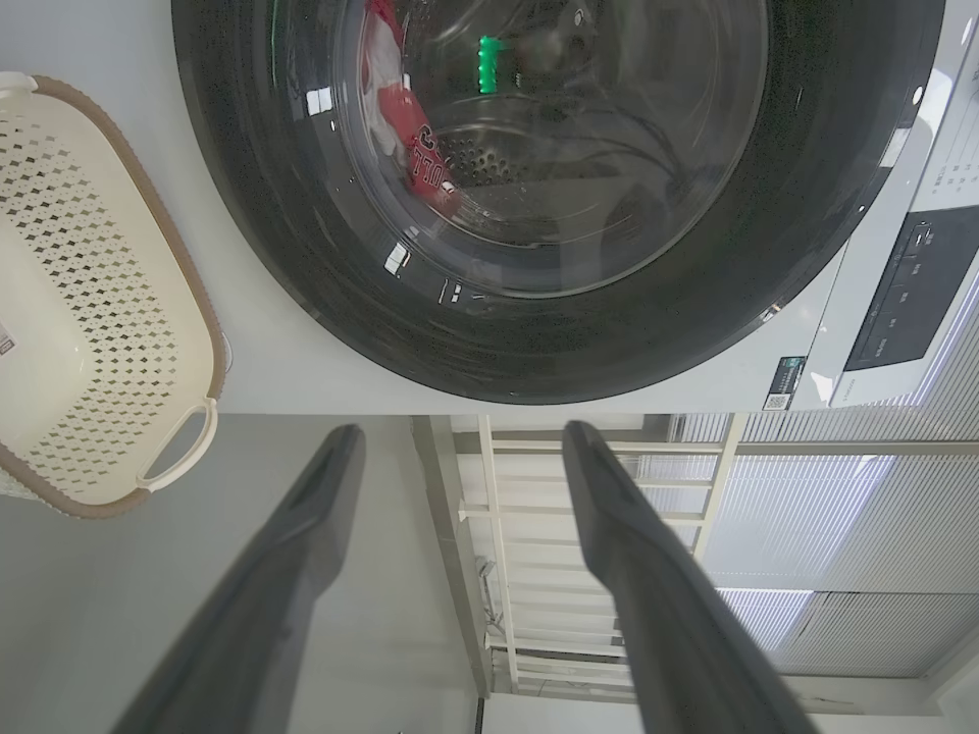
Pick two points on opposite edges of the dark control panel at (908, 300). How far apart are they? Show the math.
Real size ≈ 14.4 cm
Edges: (877, 366), (953, 208)
Apparent size = sqrt((953 - 877)^2 + (366 - 208)^2) = 175 px
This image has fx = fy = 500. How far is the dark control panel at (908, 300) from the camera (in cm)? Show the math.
Depth = focal length * real size / apparent size = 500 * 14.4 / 175 = 41.1 cm
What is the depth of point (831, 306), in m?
0.402
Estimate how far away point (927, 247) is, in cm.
36.7
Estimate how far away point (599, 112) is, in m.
0.400
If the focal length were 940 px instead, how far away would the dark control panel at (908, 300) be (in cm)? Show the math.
Depth = focal length * real size / apparent size = 940 * 14.4 / 175 = 77.3 cm
